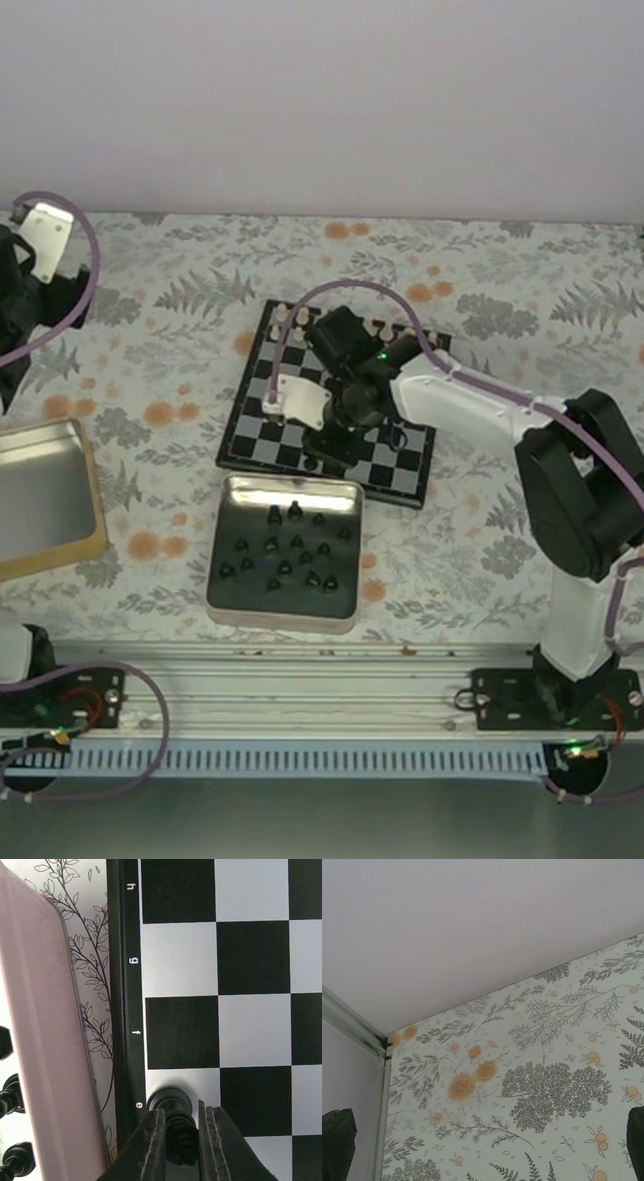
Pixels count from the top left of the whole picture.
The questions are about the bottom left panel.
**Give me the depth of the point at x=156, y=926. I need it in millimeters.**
I'd say 125 mm.

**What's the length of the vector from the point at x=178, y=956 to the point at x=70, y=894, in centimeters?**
Approximately 6.4 cm.

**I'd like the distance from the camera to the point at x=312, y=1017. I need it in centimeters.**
It's about 12.1 cm away.

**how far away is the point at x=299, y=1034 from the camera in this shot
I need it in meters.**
Approximately 0.122 m.

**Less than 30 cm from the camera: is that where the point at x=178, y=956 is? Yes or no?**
Yes.

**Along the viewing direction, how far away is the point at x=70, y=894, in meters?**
It's about 0.144 m away.

